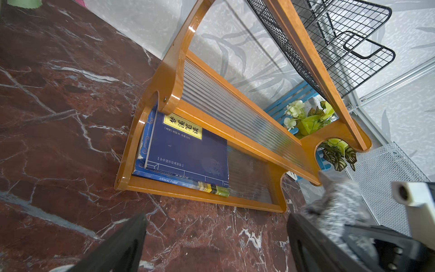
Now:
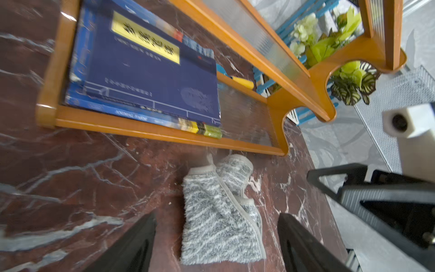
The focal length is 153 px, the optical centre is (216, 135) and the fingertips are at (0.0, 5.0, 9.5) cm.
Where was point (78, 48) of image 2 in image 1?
[143, 136]
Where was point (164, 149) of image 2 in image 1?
[184, 205]
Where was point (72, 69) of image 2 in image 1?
[139, 151]
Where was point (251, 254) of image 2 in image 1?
out of view
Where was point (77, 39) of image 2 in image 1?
[144, 131]
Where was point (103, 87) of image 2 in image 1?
[156, 163]
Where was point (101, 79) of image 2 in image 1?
[155, 158]
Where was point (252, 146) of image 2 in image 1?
[253, 203]
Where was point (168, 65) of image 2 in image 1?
[194, 141]
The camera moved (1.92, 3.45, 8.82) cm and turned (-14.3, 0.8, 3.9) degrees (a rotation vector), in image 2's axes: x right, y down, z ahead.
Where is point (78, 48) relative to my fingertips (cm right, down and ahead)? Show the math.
In image 1: (143, 136)
Lens distortion: small
Without the rotation = (143, 136) rotated by (14.3, -0.8, -3.9) degrees = (137, 102)
Disparity in x = 137 - 78 = 59 px
Pixels from centre = 137 - 216 = -79 px
Depth = (focal length * move right - pixels from centre * move ahead) / disparity = (153 * 1.92 - (-79) * 8.82) / 59 = (293.76 - (-696.78)) / 59 = 990.54 / 59 = 16.8 cm
Right of the camera ≈ -15.2 cm
Down from the camera ≈ -9.0 cm
From the fingertips = (right, down, depth) - fingertips = (-15.2, -9.0, 16.8) - (0.0, 5.0, 9.5) = (-15.2, -14.0, 7.3) cm
Between the fingers? no
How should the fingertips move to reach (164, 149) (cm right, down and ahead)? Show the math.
In image 1: (184, 205)
Lens distortion: small
Without the rotation = (184, 205) rotated by (14.3, -0.8, -3.9) degrees = (188, 165)
Disparity in x = 188 - 164 = 24 px
Pixels from centre = 188 - 216 = -28 px
Depth = (focal length * move right - pixels from centre * move ahead) / disparity = (153 * 1.92 - (-28) * 8.82) / 24 = (293.76 - (-246.96)) / 24 = 540.72 / 24 = 22.5 cm
Right of the camera ≈ -7.7 cm
Down from the camera ≈ 1.9 cm
From the fingertips = (right, down, depth) - fingertips = (-7.7, 1.9, 22.5) - (0.0, 5.0, 9.5) = (-7.7, -3.1, 13.0) cm
Between the fingers? no
